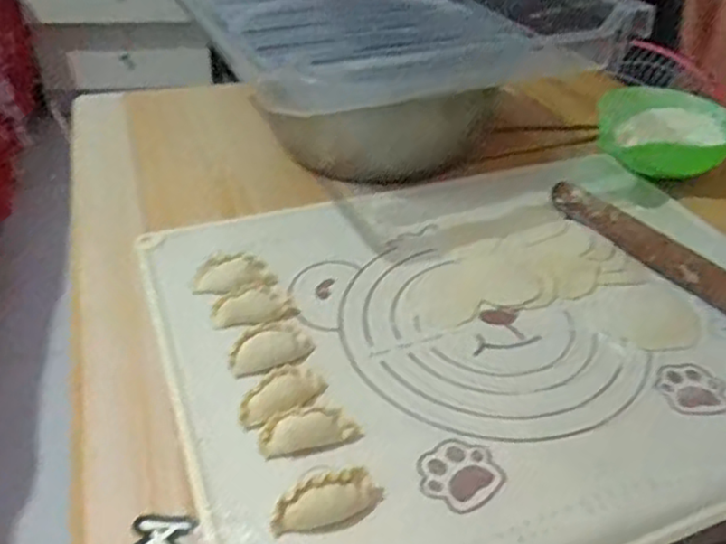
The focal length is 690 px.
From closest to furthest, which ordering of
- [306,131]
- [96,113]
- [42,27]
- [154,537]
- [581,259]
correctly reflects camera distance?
1. [154,537]
2. [581,259]
3. [306,131]
4. [96,113]
5. [42,27]

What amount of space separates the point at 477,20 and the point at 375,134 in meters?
0.250

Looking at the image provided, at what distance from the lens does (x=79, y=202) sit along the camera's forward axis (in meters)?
0.671

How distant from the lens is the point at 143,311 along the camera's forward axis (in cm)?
53.0

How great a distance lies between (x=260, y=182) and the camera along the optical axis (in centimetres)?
67.7

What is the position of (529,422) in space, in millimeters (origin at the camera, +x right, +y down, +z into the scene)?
(109, 98, 446)

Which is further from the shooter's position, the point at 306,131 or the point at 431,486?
the point at 306,131

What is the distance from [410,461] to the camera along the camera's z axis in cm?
41.8

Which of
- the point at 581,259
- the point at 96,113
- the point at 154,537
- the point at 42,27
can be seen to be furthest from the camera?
the point at 42,27

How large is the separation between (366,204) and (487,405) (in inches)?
10.15

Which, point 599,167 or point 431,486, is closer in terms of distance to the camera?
point 431,486

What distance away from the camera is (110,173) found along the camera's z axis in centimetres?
70.7

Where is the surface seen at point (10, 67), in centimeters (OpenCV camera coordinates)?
(-80.3, -46.8, 163.0)

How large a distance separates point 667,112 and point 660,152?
13.8 cm

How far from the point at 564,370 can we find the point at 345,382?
0.154 meters

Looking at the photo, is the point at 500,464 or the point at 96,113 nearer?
the point at 500,464

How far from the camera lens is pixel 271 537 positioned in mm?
378

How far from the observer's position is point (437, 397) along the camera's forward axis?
0.461 metres

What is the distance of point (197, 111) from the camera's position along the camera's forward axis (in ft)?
2.754

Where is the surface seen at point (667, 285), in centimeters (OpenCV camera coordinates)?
(25.0, 1.1, 55.0)

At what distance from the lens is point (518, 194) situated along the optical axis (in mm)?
676

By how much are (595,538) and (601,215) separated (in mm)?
310

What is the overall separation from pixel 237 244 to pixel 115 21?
1.529 metres
